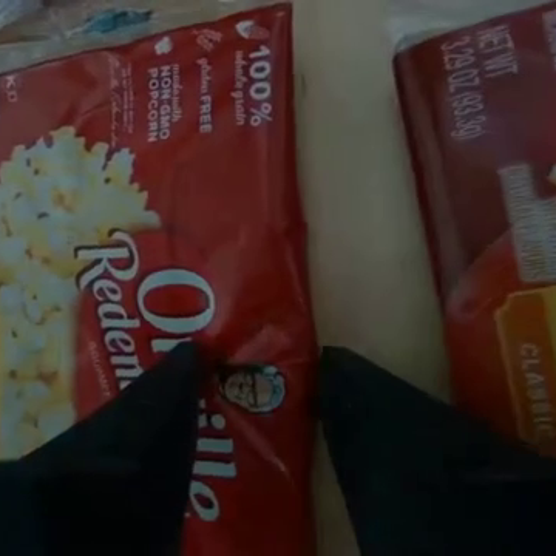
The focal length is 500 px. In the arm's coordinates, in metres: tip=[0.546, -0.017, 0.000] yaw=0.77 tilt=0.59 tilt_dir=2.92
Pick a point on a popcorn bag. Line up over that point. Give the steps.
Popcorn bag: at (116, 230)
Where the gripper would land: (267, 370)
Error right in the image ≈ -0.029 m
Error up in the image ≈ 0.030 m
Image right, in the arm's axes = (cos(yaw), sin(yaw)) = (cos(0.77), sin(0.77)) = (0.718, 0.696)
Image up, in the arm's axes = (-sin(yaw), cos(yaw)) = (-0.696, 0.718)
Move = error right × image right + error up × image up = -0.029 × (0.718, 0.696) + 0.030 × (-0.696, 0.718) = (-0.042, 0.001) m
Target = tip + move = (0.546, -0.017) + (-0.042, 0.001) = (0.504, -0.016) m
Length of the move = √((-0.042)² + 0.001²) = 0.042 m
Lined up to begin with (within 0.02 m)? 0.042 ≥ 0.02, so no
